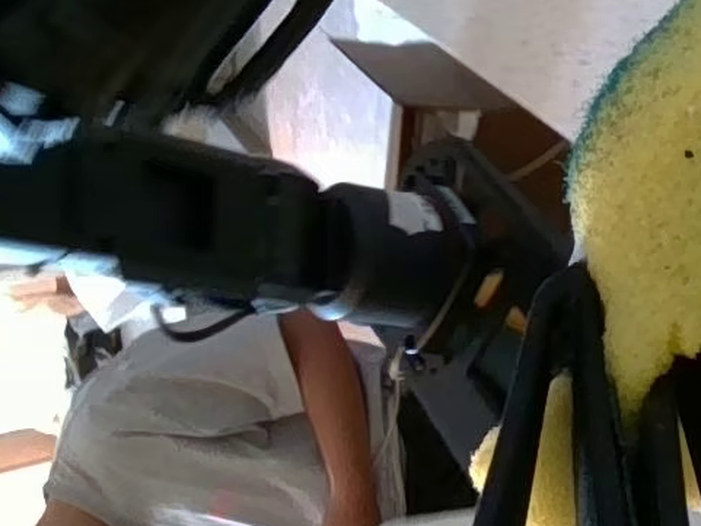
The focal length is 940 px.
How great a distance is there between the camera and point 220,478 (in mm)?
1175

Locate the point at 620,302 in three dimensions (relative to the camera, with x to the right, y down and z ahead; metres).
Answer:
(0.035, 0.005, 0.120)

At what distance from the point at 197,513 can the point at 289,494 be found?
0.110 metres

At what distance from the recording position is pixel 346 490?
3.703 feet

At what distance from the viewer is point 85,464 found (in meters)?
1.193

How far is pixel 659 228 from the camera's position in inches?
4.63

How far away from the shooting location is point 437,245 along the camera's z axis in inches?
23.11

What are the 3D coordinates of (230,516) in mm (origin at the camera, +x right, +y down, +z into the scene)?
(-144, 312, 1179)

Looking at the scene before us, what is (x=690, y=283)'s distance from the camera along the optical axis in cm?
11.7

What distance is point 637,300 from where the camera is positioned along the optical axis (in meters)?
0.119

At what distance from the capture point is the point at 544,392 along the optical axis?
113mm

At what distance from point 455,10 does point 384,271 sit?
0.165 m

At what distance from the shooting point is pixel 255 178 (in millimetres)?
522

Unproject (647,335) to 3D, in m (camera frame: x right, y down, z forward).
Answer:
(0.038, 0.009, 0.118)
